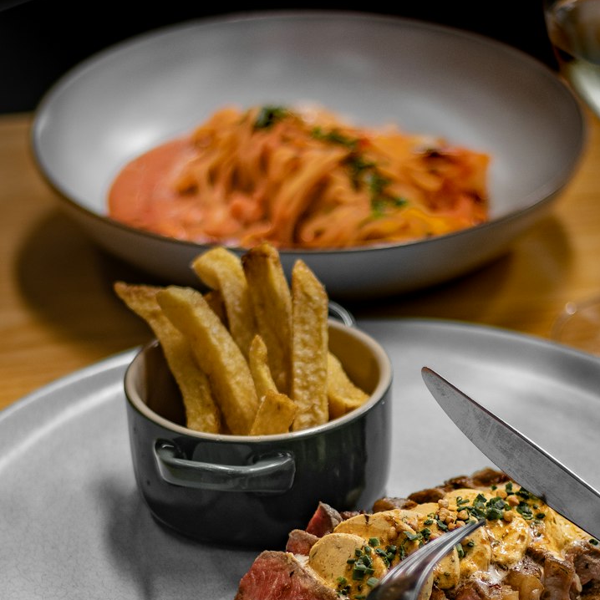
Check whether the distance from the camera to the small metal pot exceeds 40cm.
Yes

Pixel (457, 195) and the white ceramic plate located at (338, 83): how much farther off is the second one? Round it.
Approximately 13cm

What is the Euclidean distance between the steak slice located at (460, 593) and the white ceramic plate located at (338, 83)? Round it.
Approximately 46cm

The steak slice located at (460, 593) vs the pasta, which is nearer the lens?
The steak slice

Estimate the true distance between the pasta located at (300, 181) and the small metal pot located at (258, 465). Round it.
Approximately 23cm

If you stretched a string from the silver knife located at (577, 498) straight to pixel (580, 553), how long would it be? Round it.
Approximately 3cm

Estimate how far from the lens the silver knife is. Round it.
Approximately 56cm

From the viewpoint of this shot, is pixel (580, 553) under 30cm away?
No

